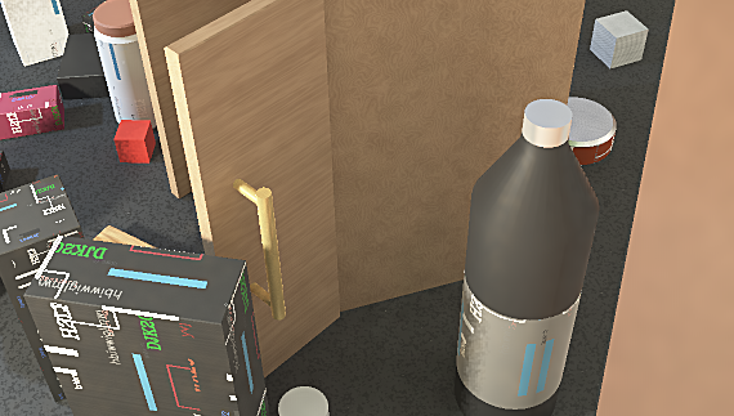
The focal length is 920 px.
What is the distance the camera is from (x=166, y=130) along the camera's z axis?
0.924m

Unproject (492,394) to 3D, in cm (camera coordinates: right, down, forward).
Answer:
(10.1, 15.0, 75.0)

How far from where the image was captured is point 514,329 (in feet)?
2.248

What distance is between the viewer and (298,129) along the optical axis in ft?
2.236

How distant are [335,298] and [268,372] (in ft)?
0.297

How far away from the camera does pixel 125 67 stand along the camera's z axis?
1.005 m

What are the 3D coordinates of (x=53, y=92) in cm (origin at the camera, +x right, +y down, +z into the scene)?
(-36.9, -13.6, 107.2)

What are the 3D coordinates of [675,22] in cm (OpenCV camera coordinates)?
(79.9, -48.1, 242.9)

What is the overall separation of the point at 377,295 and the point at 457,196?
131mm

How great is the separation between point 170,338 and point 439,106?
28.4 centimetres

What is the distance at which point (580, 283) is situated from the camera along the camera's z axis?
2.218 ft

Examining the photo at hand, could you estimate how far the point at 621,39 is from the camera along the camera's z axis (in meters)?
1.120

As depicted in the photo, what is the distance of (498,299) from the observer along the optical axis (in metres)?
0.670

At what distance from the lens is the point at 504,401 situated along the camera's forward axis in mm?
751

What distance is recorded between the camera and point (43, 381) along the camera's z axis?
2.713ft
